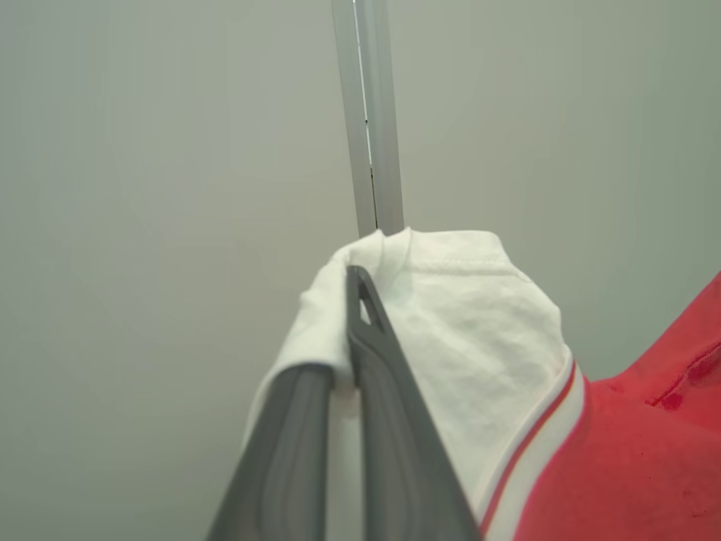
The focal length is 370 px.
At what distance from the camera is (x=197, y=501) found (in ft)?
1.625

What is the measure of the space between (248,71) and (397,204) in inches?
10.52

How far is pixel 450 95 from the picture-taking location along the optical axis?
0.541 metres

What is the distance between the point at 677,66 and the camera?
0.629 metres

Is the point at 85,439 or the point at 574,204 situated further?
the point at 574,204

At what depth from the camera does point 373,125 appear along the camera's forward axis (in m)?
0.502

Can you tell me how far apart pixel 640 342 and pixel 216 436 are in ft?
3.161

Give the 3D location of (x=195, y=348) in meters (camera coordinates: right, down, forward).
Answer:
(-0.208, 0.099, 0.448)

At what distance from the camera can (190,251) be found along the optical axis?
1.381 ft

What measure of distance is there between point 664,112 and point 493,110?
35.1 centimetres

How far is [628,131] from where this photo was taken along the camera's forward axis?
70.6cm

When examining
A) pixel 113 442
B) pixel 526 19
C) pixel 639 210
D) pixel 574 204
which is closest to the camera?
pixel 113 442

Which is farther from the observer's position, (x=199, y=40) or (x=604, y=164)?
(x=604, y=164)

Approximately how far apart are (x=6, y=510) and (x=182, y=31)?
1.939ft

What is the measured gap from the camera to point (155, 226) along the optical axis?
0.398 m

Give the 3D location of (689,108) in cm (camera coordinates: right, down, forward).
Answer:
(58.1, -28.6, 66.3)

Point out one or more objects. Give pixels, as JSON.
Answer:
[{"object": "garment", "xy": [477, 353]}]

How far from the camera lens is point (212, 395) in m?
0.472
